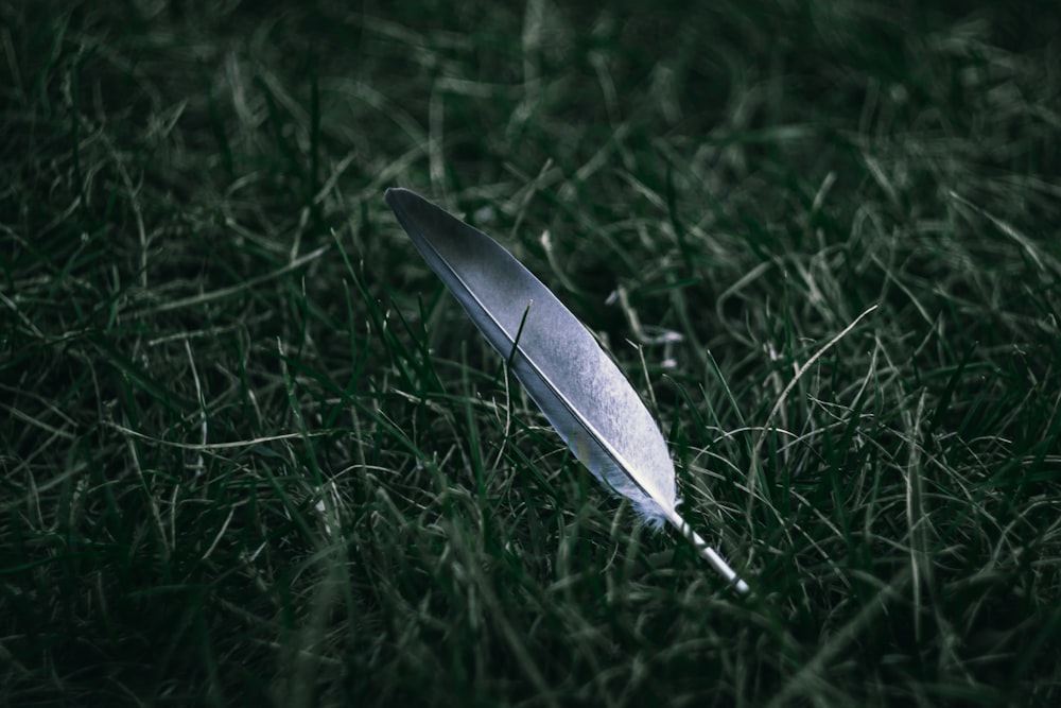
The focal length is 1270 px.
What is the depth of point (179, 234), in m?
0.399
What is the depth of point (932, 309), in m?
0.382
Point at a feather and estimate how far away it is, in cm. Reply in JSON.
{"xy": [553, 363], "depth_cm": 32.2}
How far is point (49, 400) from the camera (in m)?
0.354
